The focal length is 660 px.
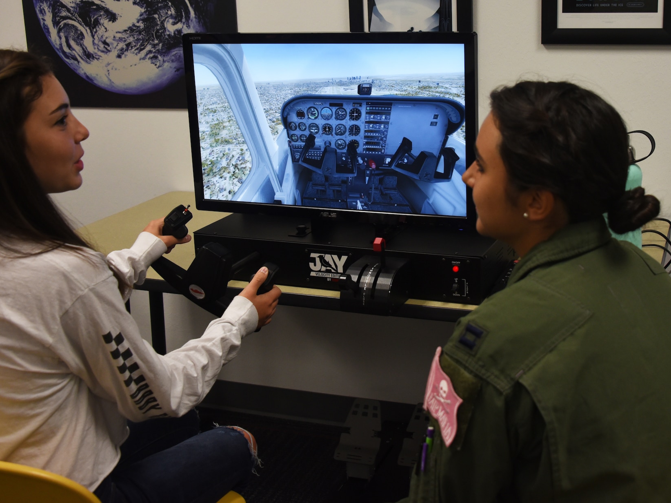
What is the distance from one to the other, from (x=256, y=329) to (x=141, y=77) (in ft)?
3.99

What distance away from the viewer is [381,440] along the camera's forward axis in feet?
6.70

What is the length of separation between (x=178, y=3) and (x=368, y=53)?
90 centimetres

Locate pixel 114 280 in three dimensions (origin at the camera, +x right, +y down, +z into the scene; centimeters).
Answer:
(-34, 4, 102)

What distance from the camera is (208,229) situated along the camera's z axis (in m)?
1.65

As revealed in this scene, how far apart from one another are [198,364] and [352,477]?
0.96m

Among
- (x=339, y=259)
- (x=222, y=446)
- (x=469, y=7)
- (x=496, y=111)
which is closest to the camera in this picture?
(x=496, y=111)

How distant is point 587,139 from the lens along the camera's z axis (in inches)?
31.9

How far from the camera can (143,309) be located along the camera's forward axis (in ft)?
8.21

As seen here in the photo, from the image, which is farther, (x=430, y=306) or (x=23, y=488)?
(x=430, y=306)

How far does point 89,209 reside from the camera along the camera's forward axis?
98.6 inches

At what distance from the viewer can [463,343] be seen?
0.78 meters

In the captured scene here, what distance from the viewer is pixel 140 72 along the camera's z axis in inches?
87.0

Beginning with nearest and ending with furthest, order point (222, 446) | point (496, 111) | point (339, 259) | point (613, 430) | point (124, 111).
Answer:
1. point (613, 430)
2. point (496, 111)
3. point (222, 446)
4. point (339, 259)
5. point (124, 111)

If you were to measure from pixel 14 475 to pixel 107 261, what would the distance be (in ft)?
1.17

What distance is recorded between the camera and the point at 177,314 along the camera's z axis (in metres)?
2.46

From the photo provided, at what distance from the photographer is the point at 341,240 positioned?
154 centimetres

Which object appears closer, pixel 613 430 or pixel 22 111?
pixel 613 430

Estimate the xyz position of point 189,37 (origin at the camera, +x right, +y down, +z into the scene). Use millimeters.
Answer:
(-358, -524, 1633)

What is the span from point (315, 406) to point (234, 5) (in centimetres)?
139

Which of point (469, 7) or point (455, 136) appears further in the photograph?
point (469, 7)

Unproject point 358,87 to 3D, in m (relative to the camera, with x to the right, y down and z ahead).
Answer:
(0.05, -0.37, 1.51)

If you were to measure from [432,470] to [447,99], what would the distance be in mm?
856
